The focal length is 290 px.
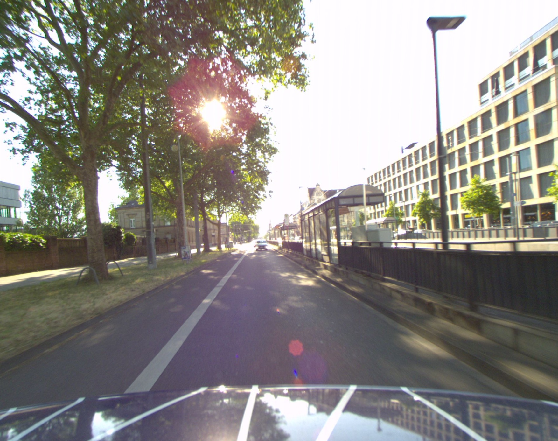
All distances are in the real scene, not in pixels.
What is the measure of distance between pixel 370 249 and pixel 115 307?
6.49 metres

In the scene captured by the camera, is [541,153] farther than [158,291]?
Yes

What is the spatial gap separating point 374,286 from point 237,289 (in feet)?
14.0

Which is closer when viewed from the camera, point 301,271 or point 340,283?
point 340,283

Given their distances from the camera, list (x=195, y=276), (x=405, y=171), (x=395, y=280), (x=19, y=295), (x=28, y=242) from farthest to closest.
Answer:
(x=405, y=171)
(x=28, y=242)
(x=195, y=276)
(x=19, y=295)
(x=395, y=280)

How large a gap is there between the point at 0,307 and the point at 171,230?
5268cm

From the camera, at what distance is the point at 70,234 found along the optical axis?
125 feet

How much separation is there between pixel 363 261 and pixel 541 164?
44364 millimetres

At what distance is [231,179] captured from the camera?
99.8 ft

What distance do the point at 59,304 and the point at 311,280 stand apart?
8.12 metres

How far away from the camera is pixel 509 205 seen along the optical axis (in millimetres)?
44083

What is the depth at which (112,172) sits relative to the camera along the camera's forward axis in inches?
1035

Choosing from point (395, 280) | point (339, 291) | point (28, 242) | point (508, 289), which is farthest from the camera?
point (28, 242)

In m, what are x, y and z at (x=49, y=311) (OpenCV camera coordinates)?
(-5.65, 2.23, 6.52)

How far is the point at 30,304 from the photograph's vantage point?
748 centimetres

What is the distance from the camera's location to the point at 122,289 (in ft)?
31.1

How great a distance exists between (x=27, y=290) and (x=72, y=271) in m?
9.68

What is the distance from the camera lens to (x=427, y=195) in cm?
5287

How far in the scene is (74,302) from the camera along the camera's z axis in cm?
754

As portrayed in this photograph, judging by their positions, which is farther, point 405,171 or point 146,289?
point 405,171

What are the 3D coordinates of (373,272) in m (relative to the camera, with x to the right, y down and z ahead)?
(2.37, 1.35, 7.53)

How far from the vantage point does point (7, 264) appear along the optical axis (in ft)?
53.1

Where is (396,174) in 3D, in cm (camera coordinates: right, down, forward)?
(2889, -1108, 7622)
